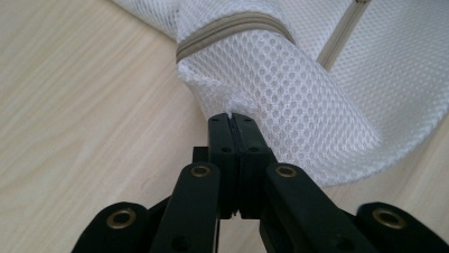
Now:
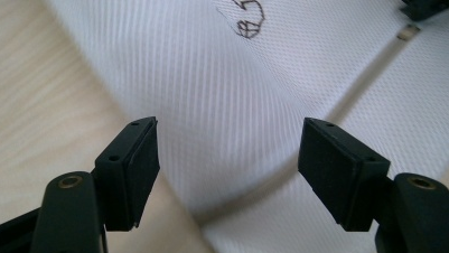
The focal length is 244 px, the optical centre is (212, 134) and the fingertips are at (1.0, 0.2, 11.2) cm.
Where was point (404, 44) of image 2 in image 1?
[364, 5]
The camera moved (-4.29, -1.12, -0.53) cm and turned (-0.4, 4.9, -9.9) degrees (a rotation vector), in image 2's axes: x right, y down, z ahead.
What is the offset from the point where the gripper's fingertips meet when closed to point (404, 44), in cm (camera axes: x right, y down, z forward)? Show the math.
Same point in image 1: (364, 5)
Lens distortion: small
Corrected for the turn = (364, 5) rotated by (0.4, -4.9, 9.9) degrees = (356, 34)
Shift in x = 356 - 404 = -48 px
Pixels from centre = 356 - 212 = 144 px
Depth = (focal length * move right - pixels from centre * move ahead) / shift = (244 * (-4.29) - 144 * (-0.53)) / (-48) = (-1046.76 - (-76.32)) / (-48) = -970.44 / (-48) = 20.2 cm
Right of the camera ~ 16.1 cm
Down from the camera ~ -7.6 cm
Offset = (right, down, depth) - fingertips = (16.1, -7.6, 20.2) - (1.0, 0.2, 11.2) = (15.1, -7.8, 9.0) cm
Between the fingers? no
